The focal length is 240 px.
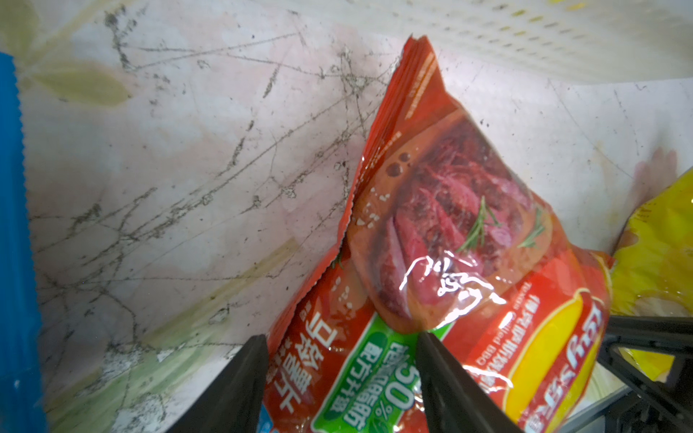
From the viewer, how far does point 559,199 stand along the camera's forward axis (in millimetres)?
217

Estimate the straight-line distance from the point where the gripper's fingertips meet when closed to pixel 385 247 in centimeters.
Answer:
4.1

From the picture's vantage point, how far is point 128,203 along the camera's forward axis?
108 millimetres

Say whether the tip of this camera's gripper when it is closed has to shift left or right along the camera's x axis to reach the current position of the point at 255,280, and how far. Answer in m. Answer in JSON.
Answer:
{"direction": "left", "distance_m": 0.047}

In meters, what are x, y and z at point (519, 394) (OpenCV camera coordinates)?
(0.075, 0.073, 0.104)

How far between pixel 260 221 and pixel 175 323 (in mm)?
61

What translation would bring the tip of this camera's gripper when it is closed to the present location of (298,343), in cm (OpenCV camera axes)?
(-1.8, 0.0, 0.4)

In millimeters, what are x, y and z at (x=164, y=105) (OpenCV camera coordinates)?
(-81, -45, 110)

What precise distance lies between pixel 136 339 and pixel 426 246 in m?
0.137

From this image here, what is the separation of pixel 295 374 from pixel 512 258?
99mm

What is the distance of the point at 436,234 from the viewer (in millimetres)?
94

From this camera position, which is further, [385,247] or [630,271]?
[630,271]

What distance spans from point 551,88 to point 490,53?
0.077 metres

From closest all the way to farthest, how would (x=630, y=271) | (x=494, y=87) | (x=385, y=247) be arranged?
(x=385, y=247), (x=494, y=87), (x=630, y=271)

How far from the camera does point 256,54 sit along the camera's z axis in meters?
0.122

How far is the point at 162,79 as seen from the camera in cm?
11.0

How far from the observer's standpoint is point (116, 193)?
10.7 centimetres

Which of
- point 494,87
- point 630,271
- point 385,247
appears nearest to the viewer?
point 385,247

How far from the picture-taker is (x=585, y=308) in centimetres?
11.2

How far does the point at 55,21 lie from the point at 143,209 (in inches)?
2.95

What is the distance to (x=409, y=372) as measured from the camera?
0.299 feet

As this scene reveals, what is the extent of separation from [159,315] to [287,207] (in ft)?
0.254

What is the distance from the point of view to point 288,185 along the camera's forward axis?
0.133 metres

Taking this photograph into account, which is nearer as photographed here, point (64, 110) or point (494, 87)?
point (64, 110)

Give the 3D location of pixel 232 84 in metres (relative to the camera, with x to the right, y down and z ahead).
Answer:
(-0.054, -0.059, 0.120)

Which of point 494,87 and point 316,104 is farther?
point 494,87

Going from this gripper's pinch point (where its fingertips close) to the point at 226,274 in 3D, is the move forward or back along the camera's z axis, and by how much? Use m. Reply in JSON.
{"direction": "forward", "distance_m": 0.030}
